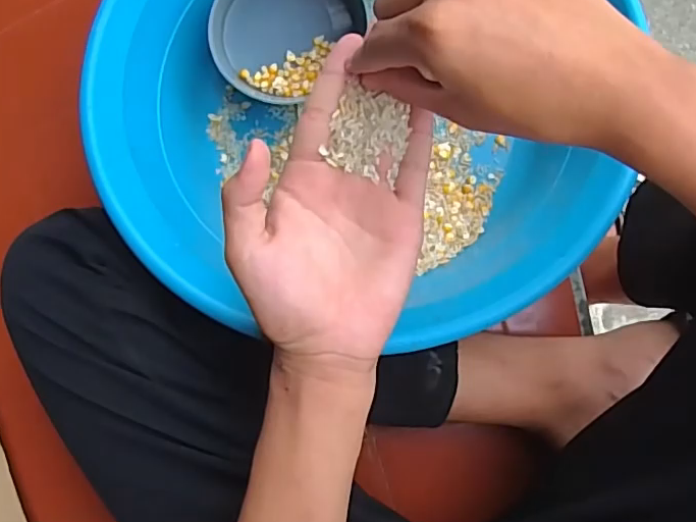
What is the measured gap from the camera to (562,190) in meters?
0.43

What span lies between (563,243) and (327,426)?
18.7cm

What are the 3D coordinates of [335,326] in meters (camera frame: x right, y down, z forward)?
(-0.006, 0.035, 0.337)

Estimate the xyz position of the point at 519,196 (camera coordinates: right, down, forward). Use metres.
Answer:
(0.133, -0.054, 0.482)

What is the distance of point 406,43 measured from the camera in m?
0.25

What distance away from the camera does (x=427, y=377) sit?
447mm

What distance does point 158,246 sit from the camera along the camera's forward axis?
402 mm

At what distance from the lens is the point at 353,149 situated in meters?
0.34

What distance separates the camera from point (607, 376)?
45.5cm

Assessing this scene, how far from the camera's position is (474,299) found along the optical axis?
0.39 meters

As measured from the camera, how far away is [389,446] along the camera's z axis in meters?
0.53

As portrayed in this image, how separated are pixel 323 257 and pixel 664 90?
0.19m

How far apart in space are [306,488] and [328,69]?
0.773 ft

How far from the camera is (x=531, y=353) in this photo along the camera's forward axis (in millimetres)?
464

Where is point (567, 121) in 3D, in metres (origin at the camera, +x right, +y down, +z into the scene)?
(0.089, -0.061, 0.248)
